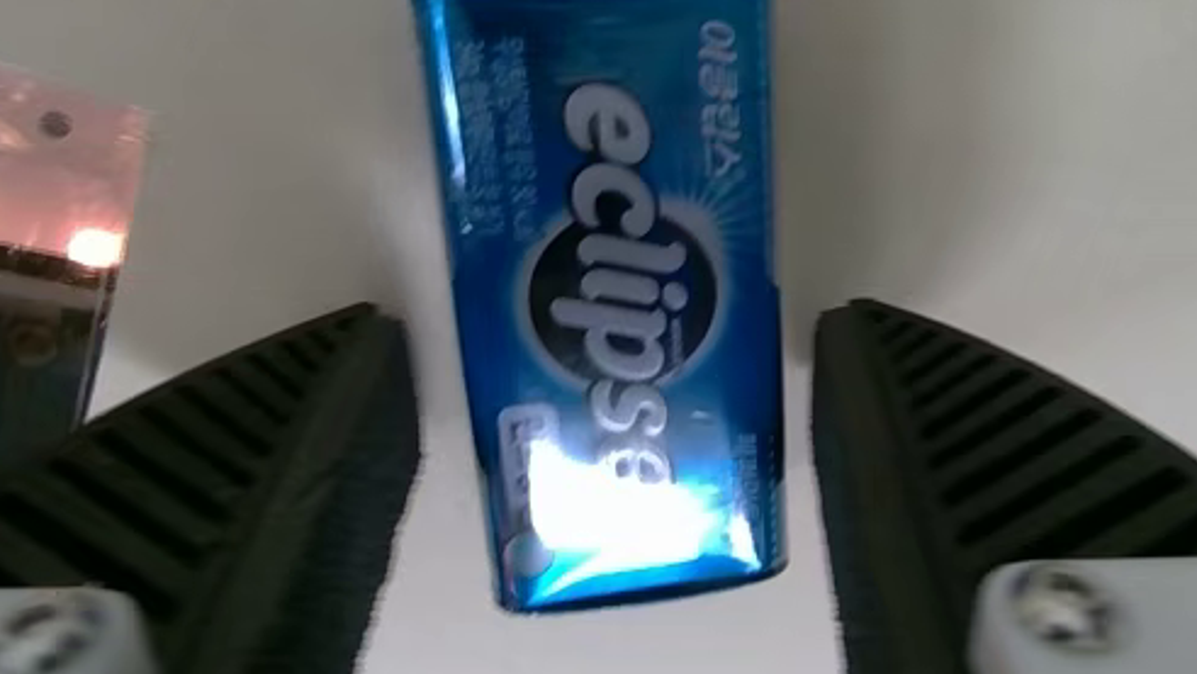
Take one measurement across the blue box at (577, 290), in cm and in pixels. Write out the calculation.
Real span ≈ 3.5 cm
Edges: (456, 298), (774, 279)
Span in pixels = √((774 - 456)² + (298 - 279)²) = 319 px
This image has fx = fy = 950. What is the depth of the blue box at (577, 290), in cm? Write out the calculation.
Distance = focal length × real span / span in pixels = 950 × 3.5 / 319 = 10.4 cm
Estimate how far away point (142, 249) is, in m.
0.113
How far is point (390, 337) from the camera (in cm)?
11.3
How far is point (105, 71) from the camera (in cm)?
10.6
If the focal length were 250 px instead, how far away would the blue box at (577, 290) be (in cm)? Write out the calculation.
Distance = focal length × real span / span in pixels = 250 × 3.5 / 319 = 2.7 cm
